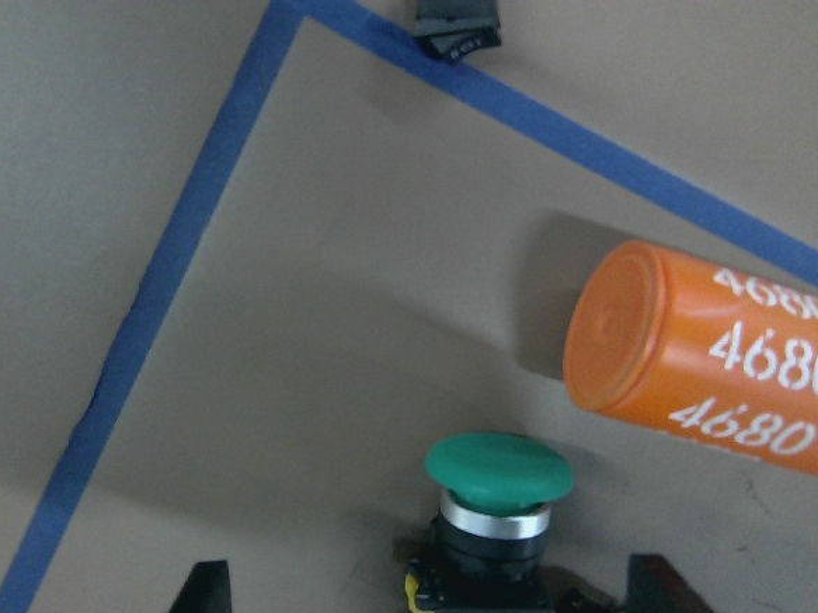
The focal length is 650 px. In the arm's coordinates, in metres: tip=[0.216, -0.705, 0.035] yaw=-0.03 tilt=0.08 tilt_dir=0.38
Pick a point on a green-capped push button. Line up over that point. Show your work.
Green-capped push button: pixel (498, 476)
Going straight down, the gripper lands at: (407, 522)
Error right in the image ~ 0.019 m
Error up in the image ~ 0.023 m
Image right, in the arm's axes = (cos(yaw), sin(yaw)) = (cos(-0.03), sin(-0.03)) = (1.000, -0.030)
Image up, in the arm's axes = (-sin(yaw), cos(yaw)) = (0.030, 1.000)
Move = error right * image right + error up * image up = 0.019 * (1.000, -0.030) + 0.023 * (0.030, 1.000) = (0.020, 0.022) m
Target = tip + move = (0.216, -0.705) + (0.020, 0.022) = (0.236, -0.683) m
Length of the move = sqrt(0.020**2 + 0.022**2) = 0.030 m
Lined up before the move (within 0.02 m)? 0.030 >= 0.02, so no
